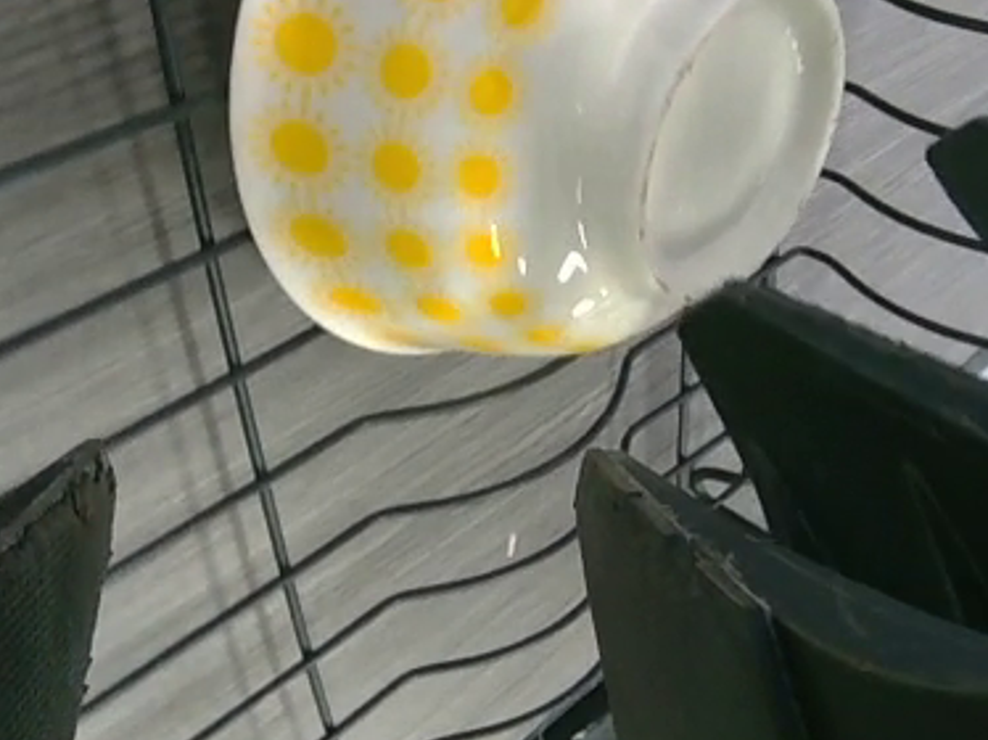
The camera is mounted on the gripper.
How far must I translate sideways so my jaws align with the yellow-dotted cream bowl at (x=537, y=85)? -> 2.6 centimeters right
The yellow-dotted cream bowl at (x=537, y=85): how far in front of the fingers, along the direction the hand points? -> 3.8 centimeters
